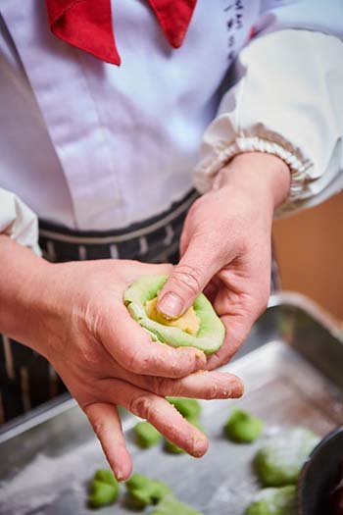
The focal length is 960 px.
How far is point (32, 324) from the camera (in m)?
0.756
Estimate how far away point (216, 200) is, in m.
0.771
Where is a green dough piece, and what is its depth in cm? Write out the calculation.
Pixel: (172, 334)
Endpoints: (124, 291), (221, 342)
Size in the image = √((221 − 124)² + (342 − 291)²) = 110 px
True size ≈ 8.0 cm
Depth = focal length × true size / size in the image = 960 × 8.0 / 110 = 69.8 cm
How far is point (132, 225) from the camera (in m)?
0.933
